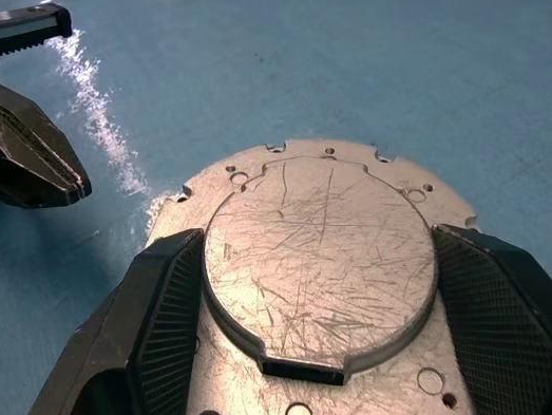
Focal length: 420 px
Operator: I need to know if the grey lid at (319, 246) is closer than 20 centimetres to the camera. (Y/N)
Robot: Y
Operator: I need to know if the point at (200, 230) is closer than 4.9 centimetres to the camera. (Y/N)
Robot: N
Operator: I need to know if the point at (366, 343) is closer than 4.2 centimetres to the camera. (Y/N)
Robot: N
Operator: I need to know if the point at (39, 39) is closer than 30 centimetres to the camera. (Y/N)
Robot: Y
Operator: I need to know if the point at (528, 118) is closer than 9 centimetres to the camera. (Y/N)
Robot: N
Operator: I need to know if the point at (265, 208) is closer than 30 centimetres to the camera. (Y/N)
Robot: Y
